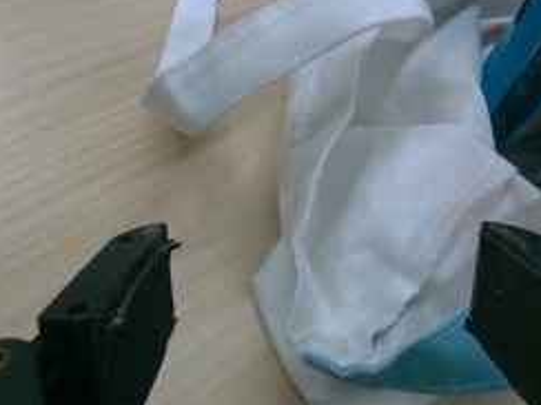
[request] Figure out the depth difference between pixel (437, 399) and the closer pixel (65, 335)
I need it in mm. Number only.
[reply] 105
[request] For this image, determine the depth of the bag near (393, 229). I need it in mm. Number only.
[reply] 157
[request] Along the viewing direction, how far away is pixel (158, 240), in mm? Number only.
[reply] 94
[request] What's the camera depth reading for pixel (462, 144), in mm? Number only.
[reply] 160
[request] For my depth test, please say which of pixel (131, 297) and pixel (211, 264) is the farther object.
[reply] pixel (211, 264)
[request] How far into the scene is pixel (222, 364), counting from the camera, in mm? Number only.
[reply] 170
